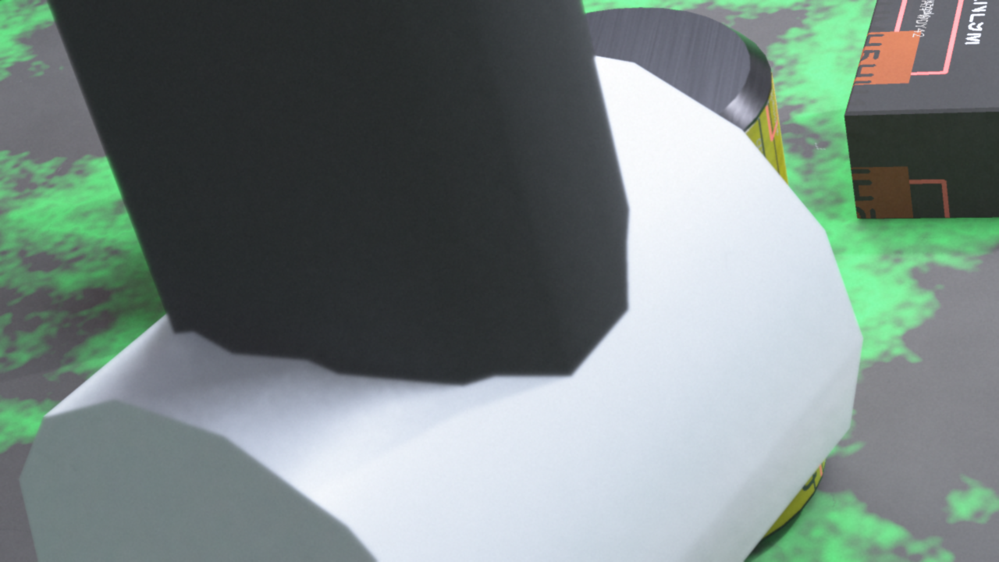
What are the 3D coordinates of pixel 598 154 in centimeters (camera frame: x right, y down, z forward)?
(1.2, -1.6, 26.5)

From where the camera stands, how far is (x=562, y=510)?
257mm

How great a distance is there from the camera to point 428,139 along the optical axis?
0.24 meters

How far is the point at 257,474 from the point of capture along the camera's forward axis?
24.7 cm

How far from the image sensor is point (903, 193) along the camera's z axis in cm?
57.2

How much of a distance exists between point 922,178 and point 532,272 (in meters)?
0.33

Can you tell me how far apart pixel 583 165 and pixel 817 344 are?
55 mm

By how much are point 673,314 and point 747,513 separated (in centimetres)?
3.3

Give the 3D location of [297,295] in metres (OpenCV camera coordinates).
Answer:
(-0.024, 0.002, 0.250)

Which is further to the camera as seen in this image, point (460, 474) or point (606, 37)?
point (606, 37)

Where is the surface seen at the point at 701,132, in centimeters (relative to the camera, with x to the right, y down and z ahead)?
(2.8, -2.1, 29.4)

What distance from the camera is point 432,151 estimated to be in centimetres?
24.2

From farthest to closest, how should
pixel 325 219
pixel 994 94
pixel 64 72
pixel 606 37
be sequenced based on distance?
1. pixel 64 72
2. pixel 994 94
3. pixel 606 37
4. pixel 325 219

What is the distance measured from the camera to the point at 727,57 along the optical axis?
0.44 meters

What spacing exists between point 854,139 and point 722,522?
0.30m

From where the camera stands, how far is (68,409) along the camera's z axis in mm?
267

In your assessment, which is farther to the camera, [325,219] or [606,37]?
[606,37]

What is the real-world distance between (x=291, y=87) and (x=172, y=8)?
16 millimetres

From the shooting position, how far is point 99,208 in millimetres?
673

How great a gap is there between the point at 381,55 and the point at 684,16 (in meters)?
0.24

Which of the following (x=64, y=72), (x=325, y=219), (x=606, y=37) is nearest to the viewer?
(x=325, y=219)

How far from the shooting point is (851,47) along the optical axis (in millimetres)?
661
